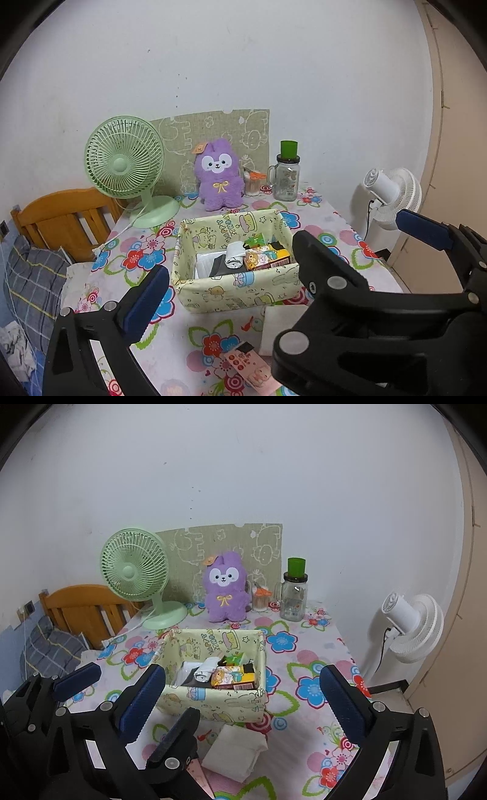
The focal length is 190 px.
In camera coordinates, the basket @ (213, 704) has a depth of 26 centimetres.
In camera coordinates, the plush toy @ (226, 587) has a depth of 56 centimetres.
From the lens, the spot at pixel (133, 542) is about 39 centimetres away.
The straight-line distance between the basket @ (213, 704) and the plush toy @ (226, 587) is 37 centimetres.
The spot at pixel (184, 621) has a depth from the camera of 60 centimetres.
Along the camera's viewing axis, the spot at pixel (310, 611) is 62 centimetres out.
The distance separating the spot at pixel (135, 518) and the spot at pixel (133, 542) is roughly 27 centimetres.
